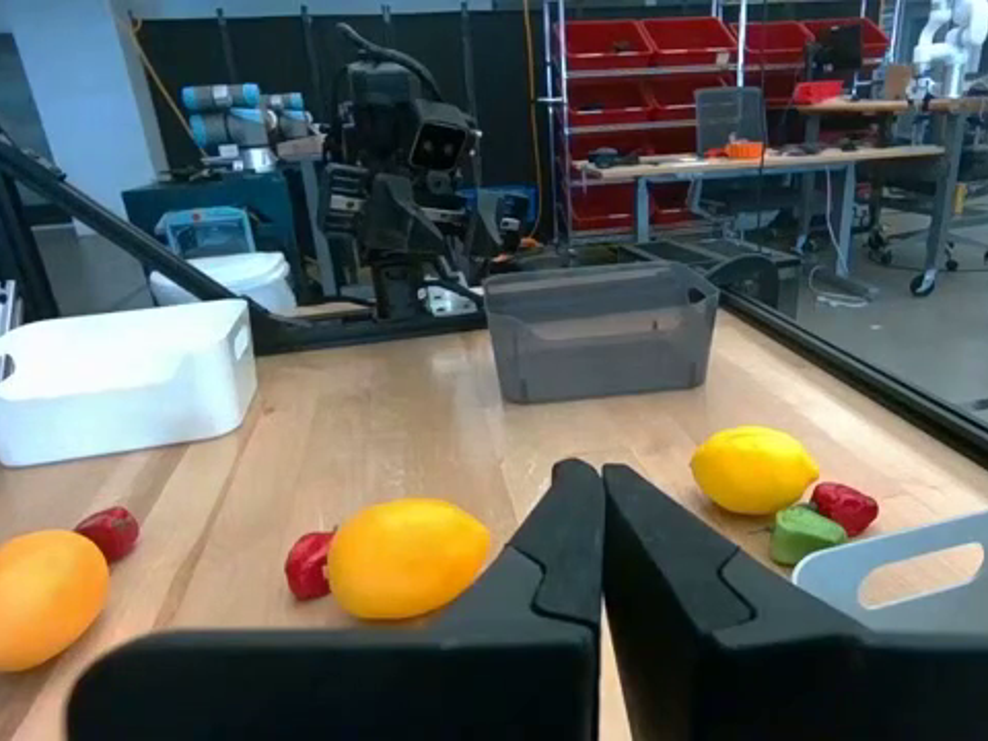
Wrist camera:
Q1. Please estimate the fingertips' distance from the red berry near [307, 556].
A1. 11.3 inches.

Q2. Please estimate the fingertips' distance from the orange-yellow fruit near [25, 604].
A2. 12.7 inches.

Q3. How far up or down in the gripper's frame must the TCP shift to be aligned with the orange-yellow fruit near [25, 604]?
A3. 5.8 inches down.

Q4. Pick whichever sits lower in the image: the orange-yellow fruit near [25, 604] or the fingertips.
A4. The orange-yellow fruit near [25, 604].

